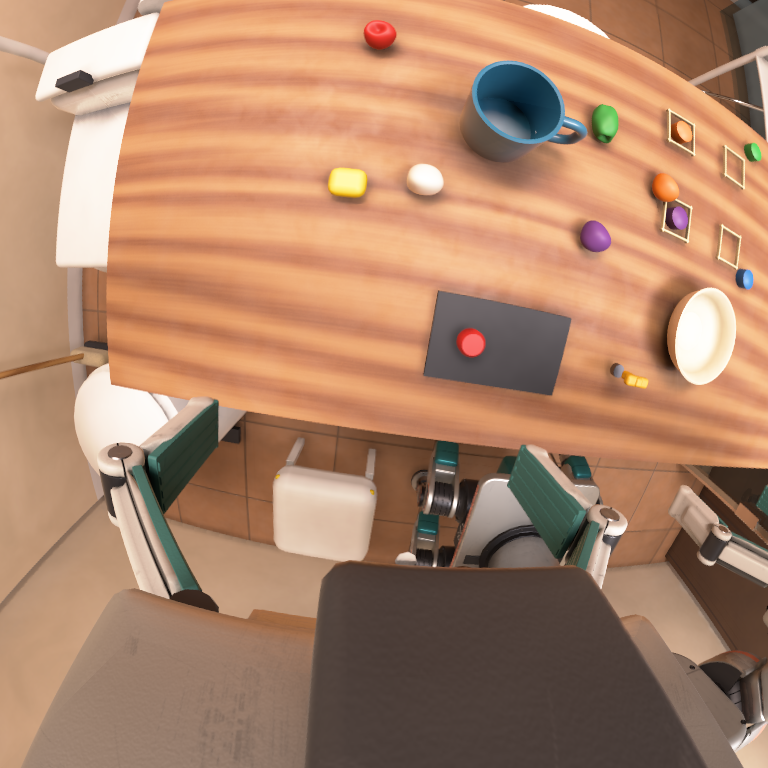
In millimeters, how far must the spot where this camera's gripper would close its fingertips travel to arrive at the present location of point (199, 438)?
76

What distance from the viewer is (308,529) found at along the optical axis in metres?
1.07

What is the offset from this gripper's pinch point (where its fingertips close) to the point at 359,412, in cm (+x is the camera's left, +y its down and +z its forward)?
(2.1, 0.2, 24.3)

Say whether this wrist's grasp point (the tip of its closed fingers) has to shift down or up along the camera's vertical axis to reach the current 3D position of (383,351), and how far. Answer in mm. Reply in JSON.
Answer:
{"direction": "up", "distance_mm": 63}

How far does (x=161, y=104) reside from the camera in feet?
0.98

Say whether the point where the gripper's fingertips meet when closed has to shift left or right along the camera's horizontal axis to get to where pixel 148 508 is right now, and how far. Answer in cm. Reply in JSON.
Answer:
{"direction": "left", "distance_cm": 5.6}

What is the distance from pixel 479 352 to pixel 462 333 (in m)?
0.03

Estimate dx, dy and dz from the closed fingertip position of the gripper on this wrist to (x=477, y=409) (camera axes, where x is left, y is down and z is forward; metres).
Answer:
(-0.111, -0.001, 0.239)

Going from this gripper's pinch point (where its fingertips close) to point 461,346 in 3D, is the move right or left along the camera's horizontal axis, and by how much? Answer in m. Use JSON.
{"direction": "right", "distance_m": 0.082}

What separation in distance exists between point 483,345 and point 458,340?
25 millimetres

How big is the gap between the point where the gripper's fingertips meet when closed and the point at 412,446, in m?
1.17

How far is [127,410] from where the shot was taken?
0.68 meters

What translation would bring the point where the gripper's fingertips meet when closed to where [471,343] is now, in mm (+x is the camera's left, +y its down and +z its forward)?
(-92, -69, 187)

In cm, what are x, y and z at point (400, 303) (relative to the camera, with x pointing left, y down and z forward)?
(-1.7, -8.2, 37.4)

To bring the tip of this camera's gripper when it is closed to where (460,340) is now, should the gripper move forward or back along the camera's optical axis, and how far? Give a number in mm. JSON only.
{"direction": "forward", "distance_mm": 189}

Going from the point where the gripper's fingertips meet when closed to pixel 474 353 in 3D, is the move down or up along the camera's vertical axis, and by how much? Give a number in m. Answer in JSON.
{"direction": "up", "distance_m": 0.059}

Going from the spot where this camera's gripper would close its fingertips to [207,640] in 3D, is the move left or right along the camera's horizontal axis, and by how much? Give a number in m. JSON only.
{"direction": "left", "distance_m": 0.018}

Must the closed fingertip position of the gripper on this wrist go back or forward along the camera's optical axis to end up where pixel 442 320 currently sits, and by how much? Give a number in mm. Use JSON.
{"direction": "forward", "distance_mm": 200}

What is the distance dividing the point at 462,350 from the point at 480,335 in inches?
0.92

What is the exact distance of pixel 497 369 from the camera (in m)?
0.39
